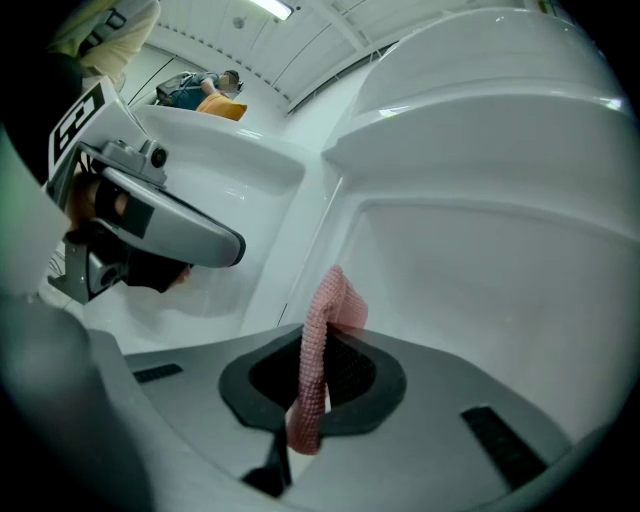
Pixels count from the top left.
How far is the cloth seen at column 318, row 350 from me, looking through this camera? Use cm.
7.9 cm.
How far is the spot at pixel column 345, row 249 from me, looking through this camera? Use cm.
13.2 cm.
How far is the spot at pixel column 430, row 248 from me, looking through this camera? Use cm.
14.8 cm.
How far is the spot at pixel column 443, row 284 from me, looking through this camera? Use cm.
17.8 cm.
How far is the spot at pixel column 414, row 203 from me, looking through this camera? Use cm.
9.5 cm.
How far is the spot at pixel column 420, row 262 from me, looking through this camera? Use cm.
19.1 cm.
